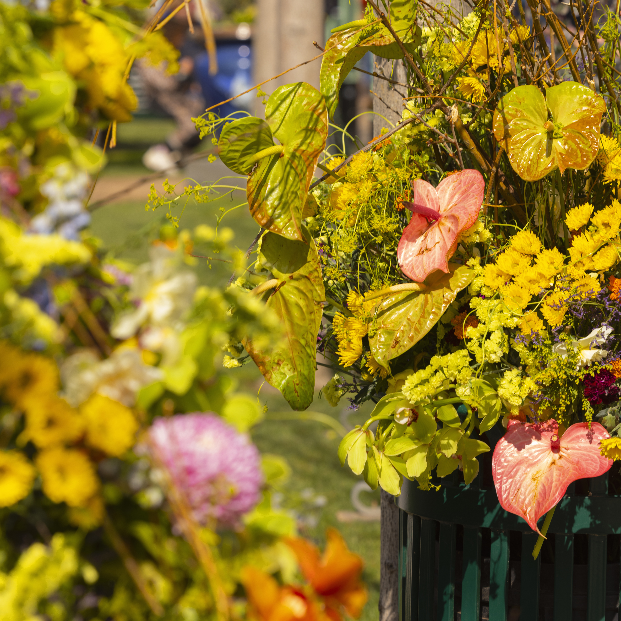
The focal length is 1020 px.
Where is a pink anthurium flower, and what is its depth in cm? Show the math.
Pixel: (544, 465)
Edge pixels: (497, 491), (605, 430)
Span in pixels = √((605 − 497)² + (491 − 430)²) = 124 px
Actual span ≈ 13.0 cm
Distance = focal length × actual span / span in pixels = 1020 × 13.0 / 124 = 106.9 cm
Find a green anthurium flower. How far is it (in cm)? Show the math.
Pixel: (549, 128)
Edge pixels: (496, 139), (600, 118)
Span in pixels = √((600 − 496)² + (139 − 118)²) = 106 px
Actual span ≈ 11.3 cm
Distance = focal length × actual span / span in pixels = 1020 × 11.3 / 106 = 108.7 cm
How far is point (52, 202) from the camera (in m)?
0.71
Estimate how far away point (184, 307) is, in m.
0.71
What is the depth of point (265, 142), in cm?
110.0
